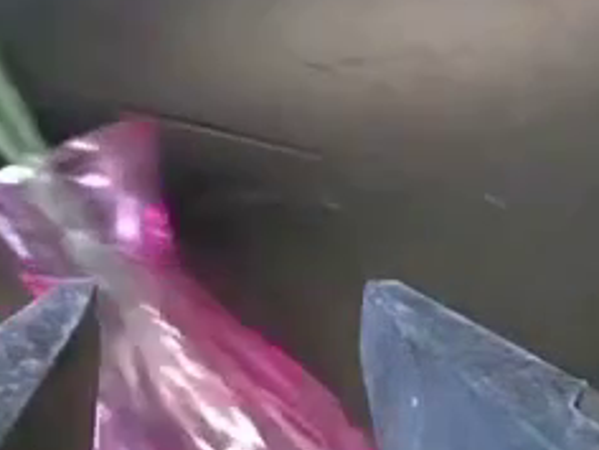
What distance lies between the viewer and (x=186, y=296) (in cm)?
15.7

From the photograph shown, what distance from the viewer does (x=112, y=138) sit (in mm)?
152

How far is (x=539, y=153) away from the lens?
178mm

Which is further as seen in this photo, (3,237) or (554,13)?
(554,13)

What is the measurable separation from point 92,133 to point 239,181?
30 millimetres

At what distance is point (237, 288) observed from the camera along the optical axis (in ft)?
0.549

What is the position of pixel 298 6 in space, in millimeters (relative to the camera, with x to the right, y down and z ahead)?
(-1, -42, 158)

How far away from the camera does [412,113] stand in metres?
0.169

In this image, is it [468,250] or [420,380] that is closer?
[420,380]

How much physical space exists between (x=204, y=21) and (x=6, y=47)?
1.48 inches

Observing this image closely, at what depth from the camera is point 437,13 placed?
0.543ft

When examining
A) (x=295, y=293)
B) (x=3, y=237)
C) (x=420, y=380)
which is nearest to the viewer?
(x=420, y=380)

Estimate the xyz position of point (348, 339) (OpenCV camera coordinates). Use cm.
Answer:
(0.9, 2.3, 17.6)

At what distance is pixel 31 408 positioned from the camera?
67 millimetres

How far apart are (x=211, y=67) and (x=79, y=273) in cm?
4.6

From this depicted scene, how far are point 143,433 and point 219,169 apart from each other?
2.04 inches

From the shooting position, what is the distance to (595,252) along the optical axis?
0.187 m

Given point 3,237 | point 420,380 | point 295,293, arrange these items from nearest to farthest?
point 420,380 → point 3,237 → point 295,293

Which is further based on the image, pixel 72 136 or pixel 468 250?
pixel 468 250

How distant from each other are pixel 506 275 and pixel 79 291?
0.362 ft

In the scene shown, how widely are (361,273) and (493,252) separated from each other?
0.094 ft

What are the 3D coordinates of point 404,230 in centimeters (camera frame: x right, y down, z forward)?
(2.1, 0.1, 17.4)

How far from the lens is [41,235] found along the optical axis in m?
0.148
